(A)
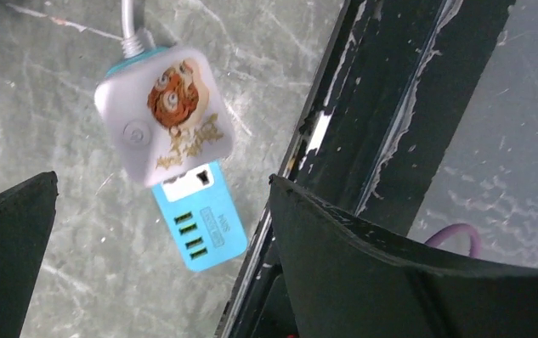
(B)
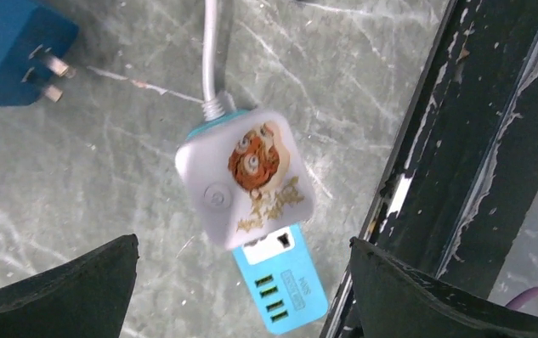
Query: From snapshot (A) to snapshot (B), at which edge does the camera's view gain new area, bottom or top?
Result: Top
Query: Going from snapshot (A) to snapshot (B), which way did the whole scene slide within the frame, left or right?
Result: Right
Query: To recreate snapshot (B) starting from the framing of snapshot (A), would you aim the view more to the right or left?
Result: Left
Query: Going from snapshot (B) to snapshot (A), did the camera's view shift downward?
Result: Yes
